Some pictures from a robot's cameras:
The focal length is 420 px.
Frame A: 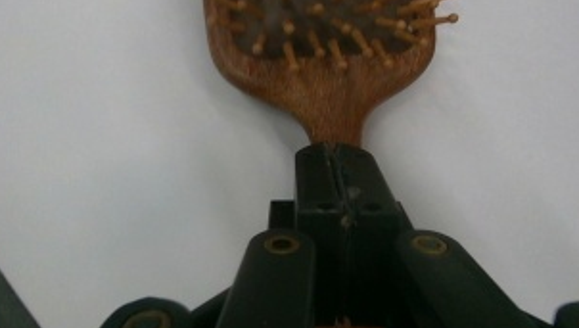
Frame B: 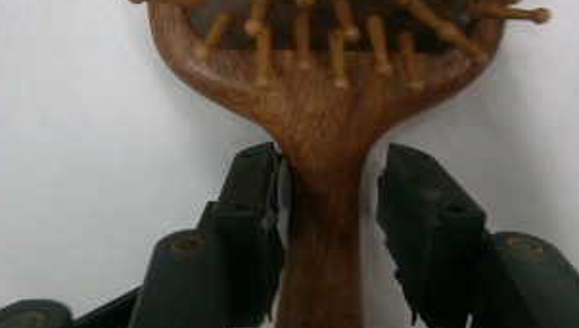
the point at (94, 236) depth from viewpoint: 0.114 m
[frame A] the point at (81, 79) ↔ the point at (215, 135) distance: 0.051 m
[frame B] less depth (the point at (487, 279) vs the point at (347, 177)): the point at (487, 279)
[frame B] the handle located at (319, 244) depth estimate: 0.088 m
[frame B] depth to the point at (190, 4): 0.075 m
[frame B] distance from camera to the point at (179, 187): 0.113 m
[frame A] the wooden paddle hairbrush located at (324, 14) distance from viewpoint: 0.133 m
